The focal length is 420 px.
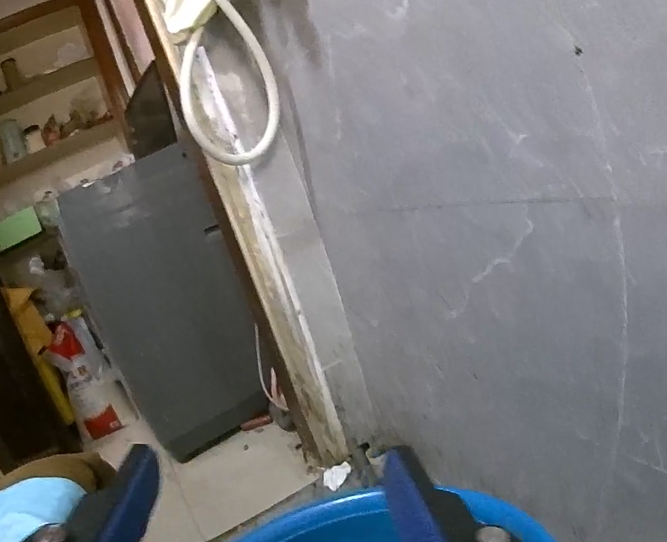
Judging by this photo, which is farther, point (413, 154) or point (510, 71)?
point (413, 154)

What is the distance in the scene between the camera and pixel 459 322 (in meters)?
0.601

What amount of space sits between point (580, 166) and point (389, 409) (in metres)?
0.673

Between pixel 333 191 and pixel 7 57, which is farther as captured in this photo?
pixel 7 57

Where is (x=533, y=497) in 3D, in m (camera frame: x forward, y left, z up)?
(0.549, -0.338, -0.338)

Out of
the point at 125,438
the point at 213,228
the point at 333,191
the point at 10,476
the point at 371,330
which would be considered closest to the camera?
the point at 10,476

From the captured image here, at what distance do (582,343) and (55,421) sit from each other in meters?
1.636

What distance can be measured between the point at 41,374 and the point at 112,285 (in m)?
0.719

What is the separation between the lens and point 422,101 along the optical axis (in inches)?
19.68

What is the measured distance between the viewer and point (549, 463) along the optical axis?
509 millimetres

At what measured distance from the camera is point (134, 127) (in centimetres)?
136.7

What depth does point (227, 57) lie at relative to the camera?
74.3 centimetres

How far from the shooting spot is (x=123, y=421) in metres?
1.438

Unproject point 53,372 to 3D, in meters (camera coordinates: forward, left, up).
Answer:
(1.341, 1.085, -0.367)

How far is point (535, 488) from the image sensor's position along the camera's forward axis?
21.28 inches

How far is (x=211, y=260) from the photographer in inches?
44.68

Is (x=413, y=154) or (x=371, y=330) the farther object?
(x=371, y=330)

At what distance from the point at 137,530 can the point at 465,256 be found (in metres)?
0.526

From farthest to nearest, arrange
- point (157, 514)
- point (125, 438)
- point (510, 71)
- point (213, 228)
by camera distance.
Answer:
point (125, 438) > point (213, 228) > point (157, 514) > point (510, 71)

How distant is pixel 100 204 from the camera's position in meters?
0.964

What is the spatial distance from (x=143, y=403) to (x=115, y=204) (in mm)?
558

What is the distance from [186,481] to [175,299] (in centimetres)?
51.9

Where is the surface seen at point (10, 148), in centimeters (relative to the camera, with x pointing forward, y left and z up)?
(149.5, 145.6, 65.7)
